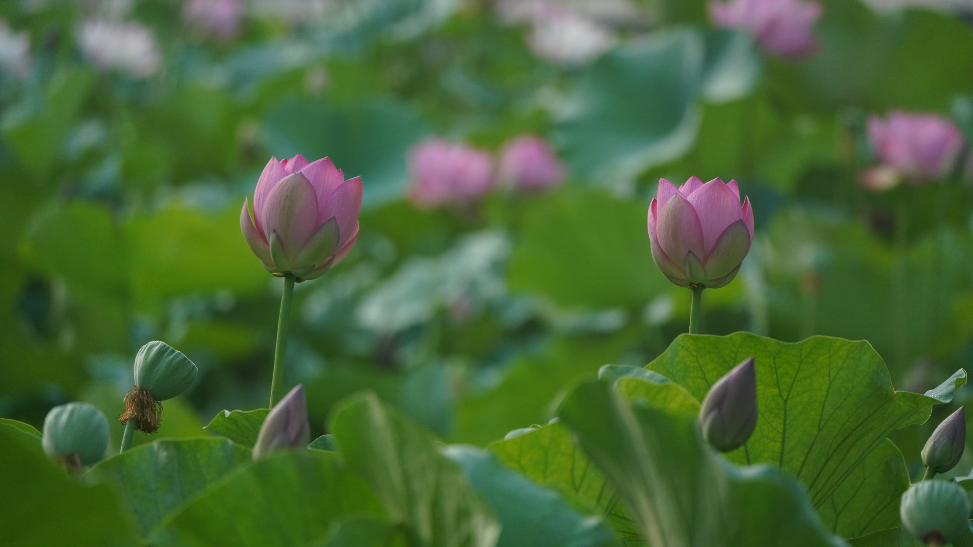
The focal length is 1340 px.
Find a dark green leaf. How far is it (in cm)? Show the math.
Pixel: (167, 473)
Opposite edges: (90, 481), (249, 452)
Size in the image = √((249 − 90)² + (481 − 452)²) = 162 px
Real size ≈ 13.8 cm
Distance from the camera = focal length × real size ÷ size in the image = 1340 × 13.8 ÷ 162 = 114.1 cm
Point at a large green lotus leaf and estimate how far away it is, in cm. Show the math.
Pixel: (814, 414)
Opposite edges: (683, 335), (902, 466)
Size in the image = √((902 − 683)² + (466 − 335)²) = 255 px
Real size ≈ 23.9 cm
Distance from the camera = focal length × real size ÷ size in the image = 1340 × 23.9 ÷ 255 = 125.6 cm
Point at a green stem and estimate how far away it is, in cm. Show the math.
Pixel: (281, 339)
Opposite edges: (273, 407), (289, 274)
Size in the image = √((289 − 273)² + (407 − 274)²) = 134 px
Real size ≈ 12.6 cm
Distance from the camera = focal length × real size ÷ size in the image = 1340 × 12.6 ÷ 134 = 126.0 cm
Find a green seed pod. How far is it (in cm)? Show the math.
Pixel: (75, 433)
Opposite edges: (44, 428), (107, 438)
Size in the image = √((107 − 44)² + (438 − 428)²) = 64 px
Real size ≈ 5.6 cm
Distance from the camera = focal length × real size ÷ size in the image = 1340 × 5.6 ÷ 64 = 117.2 cm
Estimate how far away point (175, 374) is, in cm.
124.5
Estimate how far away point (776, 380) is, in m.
1.264
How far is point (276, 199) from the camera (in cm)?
128.2
